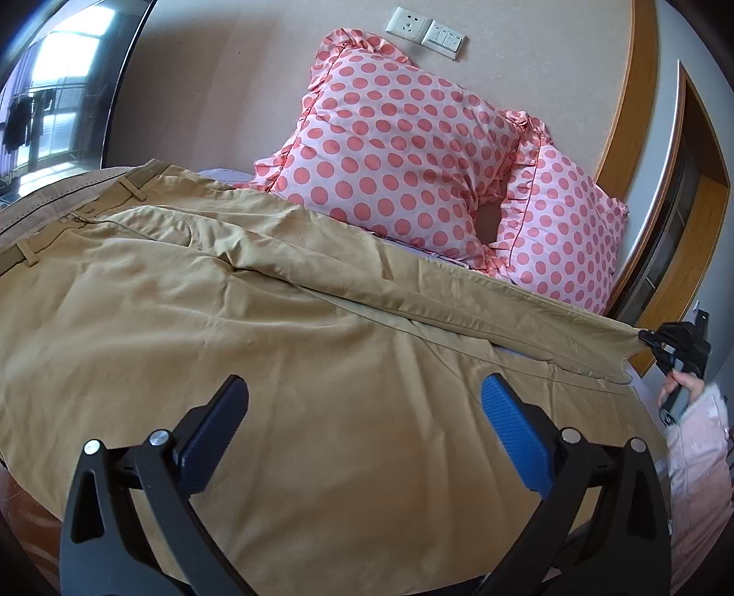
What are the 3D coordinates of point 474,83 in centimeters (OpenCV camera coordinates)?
(24.7, -49.6, 46.7)

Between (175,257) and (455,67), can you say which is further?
(455,67)

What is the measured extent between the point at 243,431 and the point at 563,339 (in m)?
0.47

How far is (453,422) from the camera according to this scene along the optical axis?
16.9 cm

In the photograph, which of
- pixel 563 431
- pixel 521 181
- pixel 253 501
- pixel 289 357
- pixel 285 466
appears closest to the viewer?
pixel 563 431

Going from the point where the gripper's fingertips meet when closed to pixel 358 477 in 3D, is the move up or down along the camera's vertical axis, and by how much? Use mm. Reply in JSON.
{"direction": "down", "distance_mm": 51}

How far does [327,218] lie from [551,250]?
45.1 centimetres

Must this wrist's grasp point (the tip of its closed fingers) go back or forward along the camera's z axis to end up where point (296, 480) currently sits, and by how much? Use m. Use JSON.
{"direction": "back", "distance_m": 0.026}

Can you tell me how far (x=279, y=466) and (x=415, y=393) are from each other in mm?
105

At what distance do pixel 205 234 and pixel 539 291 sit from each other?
1.900ft

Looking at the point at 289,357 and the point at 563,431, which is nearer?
the point at 563,431

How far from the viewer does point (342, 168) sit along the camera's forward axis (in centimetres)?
40.4

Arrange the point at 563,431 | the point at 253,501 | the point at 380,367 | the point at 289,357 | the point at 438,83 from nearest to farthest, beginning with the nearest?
the point at 563,431 → the point at 253,501 → the point at 289,357 → the point at 380,367 → the point at 438,83

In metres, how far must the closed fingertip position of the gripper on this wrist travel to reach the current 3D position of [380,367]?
0.06

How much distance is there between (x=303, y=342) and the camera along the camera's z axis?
17.8cm

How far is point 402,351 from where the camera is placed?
0.21 metres

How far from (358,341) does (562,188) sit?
1.906ft

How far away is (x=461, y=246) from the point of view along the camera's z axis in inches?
18.94

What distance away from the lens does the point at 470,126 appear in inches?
17.74

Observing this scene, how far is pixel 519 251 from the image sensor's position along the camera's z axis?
52.2 cm

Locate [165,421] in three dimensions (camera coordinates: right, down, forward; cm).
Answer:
(-9.0, 5.4, 9.4)

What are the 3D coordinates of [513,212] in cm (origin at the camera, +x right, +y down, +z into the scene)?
(32.8, -19.5, 54.6)

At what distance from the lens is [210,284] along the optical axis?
0.572 ft

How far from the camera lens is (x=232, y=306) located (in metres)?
0.17

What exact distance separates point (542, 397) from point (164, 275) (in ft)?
1.14

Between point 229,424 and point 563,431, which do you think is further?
point 229,424

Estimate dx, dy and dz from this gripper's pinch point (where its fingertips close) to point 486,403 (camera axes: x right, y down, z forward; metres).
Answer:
(0.051, 0.009, -0.025)
